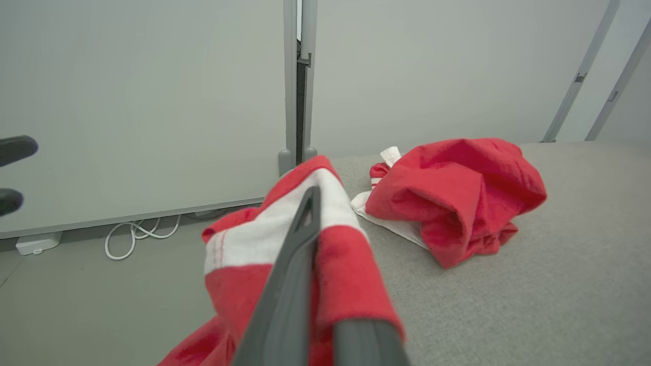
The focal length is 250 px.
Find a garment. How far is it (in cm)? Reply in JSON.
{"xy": [448, 196], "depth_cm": 21.6}
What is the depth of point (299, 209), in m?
0.089
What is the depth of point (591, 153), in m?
0.553
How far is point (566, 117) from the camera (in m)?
1.021
